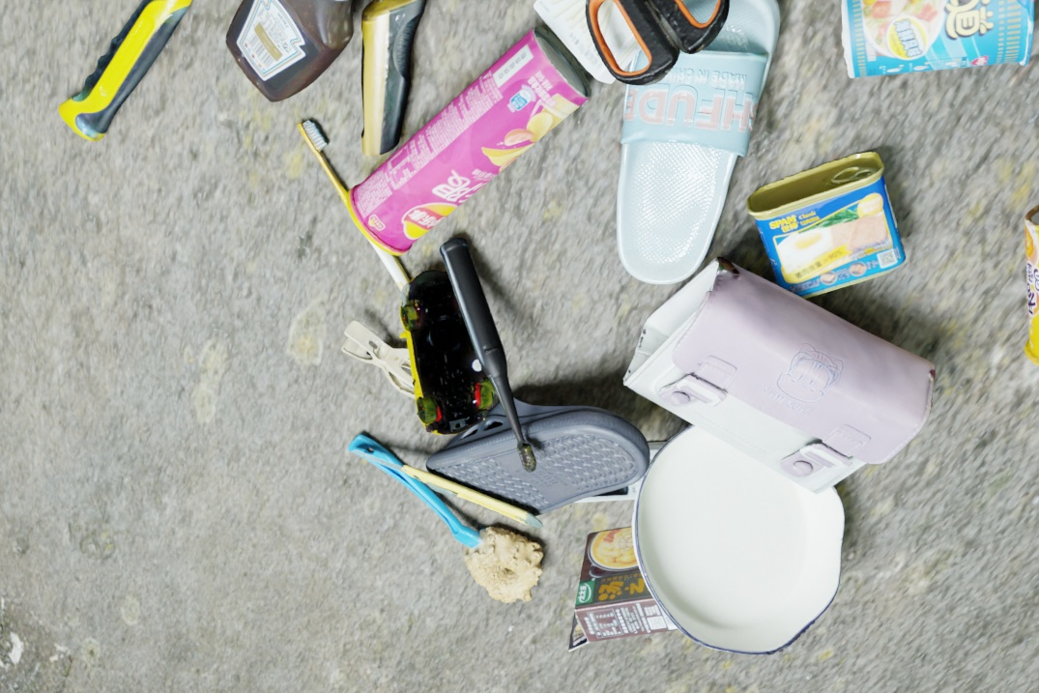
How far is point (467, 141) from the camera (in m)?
0.679
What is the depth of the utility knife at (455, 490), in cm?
86.8
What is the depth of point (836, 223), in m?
0.666
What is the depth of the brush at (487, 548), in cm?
92.7
